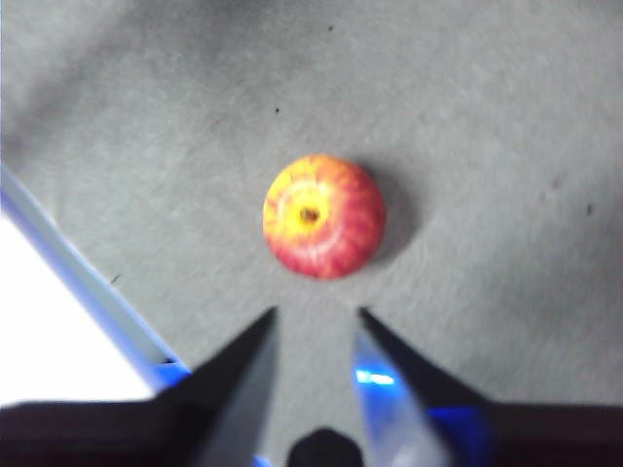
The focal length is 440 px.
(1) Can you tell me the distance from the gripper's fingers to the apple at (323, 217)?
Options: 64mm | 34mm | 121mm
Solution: 121mm
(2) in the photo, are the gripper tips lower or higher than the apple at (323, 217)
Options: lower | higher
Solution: lower
